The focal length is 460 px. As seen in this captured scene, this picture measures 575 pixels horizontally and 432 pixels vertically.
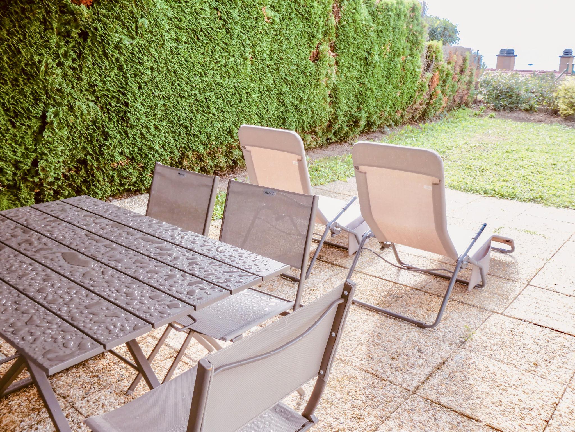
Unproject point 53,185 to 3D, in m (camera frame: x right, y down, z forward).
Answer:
(-2.45, -0.32, 4.83)

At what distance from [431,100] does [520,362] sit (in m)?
10.6

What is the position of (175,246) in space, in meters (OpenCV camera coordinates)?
(-0.54, 0.15, 2.24)

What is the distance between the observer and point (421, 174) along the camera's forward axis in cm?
307

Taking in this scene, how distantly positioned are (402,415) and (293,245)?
103cm

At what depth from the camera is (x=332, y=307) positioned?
1.40 m

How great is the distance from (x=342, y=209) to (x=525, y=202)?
337 centimetres

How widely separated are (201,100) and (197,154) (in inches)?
28.3

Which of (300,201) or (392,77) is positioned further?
(392,77)

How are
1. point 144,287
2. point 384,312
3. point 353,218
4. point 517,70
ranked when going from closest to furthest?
1. point 144,287
2. point 384,312
3. point 353,218
4. point 517,70

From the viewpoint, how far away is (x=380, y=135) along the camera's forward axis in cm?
1066

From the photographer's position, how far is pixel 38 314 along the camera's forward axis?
1572 millimetres

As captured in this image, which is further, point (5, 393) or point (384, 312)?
point (384, 312)

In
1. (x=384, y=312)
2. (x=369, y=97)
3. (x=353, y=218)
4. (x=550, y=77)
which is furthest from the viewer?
(x=550, y=77)

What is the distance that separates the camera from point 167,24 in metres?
5.50

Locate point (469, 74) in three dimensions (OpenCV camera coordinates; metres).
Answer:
(5.54, -4.30, 14.05)

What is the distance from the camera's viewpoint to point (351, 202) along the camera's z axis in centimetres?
403

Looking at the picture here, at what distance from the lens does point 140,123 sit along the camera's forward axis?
5434 millimetres

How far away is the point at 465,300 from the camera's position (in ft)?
11.7

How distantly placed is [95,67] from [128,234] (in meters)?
3.28

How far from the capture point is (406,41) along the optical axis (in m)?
10.6

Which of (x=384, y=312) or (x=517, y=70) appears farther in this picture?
(x=517, y=70)

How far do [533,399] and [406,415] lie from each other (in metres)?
0.71
